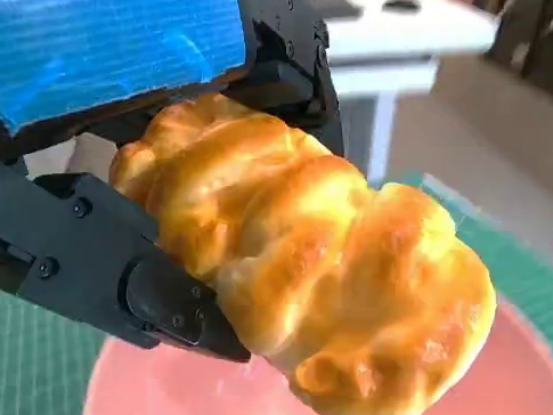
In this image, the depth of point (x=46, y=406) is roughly 27.1 cm.
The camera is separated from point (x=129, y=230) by 8.4 cm.
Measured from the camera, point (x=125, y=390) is 18.7 cm away.
